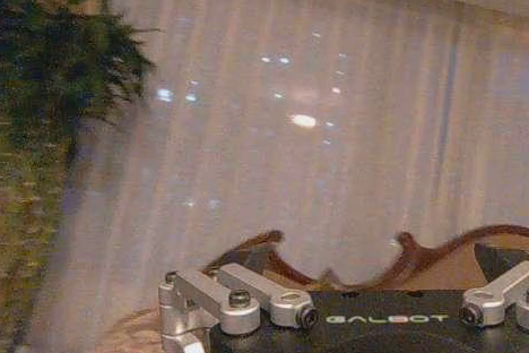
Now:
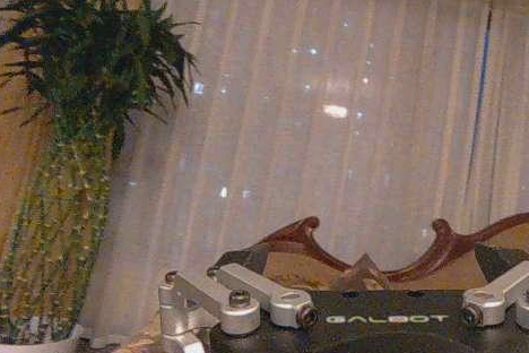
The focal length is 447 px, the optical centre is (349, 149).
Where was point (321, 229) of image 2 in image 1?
[286, 241]
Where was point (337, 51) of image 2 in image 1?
[305, 61]
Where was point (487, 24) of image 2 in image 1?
[455, 39]
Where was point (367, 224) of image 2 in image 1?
[334, 237]
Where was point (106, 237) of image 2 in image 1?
[57, 251]
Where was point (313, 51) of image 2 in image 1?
[281, 61]
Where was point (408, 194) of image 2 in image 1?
[375, 206]
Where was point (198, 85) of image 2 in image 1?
[160, 93]
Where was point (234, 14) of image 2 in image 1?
[200, 21]
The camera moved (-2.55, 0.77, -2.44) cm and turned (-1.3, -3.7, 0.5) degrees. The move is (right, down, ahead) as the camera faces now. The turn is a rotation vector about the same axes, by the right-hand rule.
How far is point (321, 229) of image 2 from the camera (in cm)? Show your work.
Same point in image 1: (286, 241)
Lens distortion: small
Without the rotation = (286, 241) rotated by (1.3, 3.7, -0.5) degrees = (316, 230)
Parallax in x = 316 - 321 = -5 px, too small to triangulate
Depth by eye ~ 253.1 cm
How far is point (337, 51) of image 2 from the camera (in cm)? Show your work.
Same point in image 1: (305, 61)
Lens distortion: small
Without the rotation = (305, 61) rotated by (1.3, 3.7, -0.5) degrees = (333, 51)
Parallax in x = 333 - 337 = -4 px, too small to triangulate
Depth by eye ~ 262.3 cm
